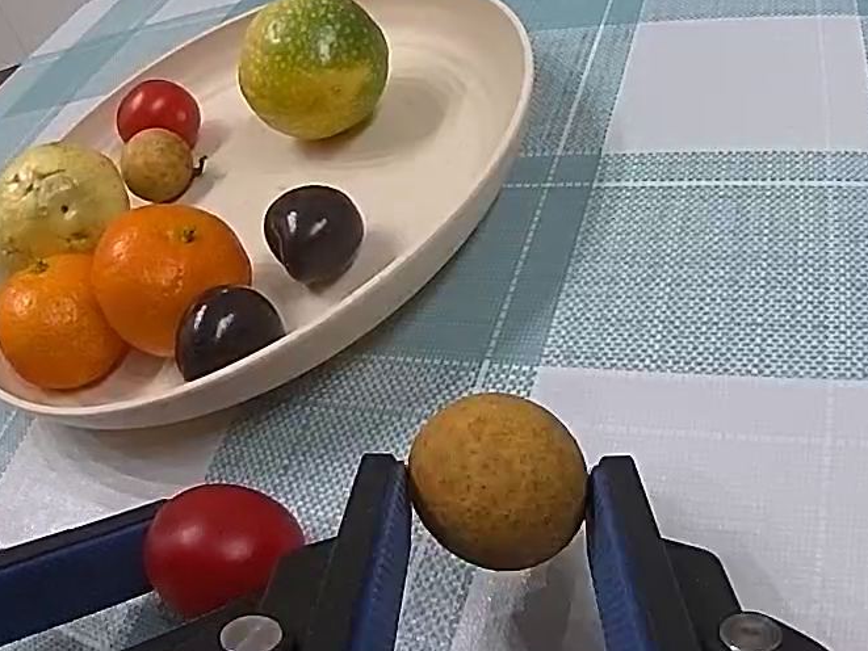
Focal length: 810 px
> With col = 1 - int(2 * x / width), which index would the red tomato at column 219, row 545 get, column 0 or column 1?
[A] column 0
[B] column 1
B
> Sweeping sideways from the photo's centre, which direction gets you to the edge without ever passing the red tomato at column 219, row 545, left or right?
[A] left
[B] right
B
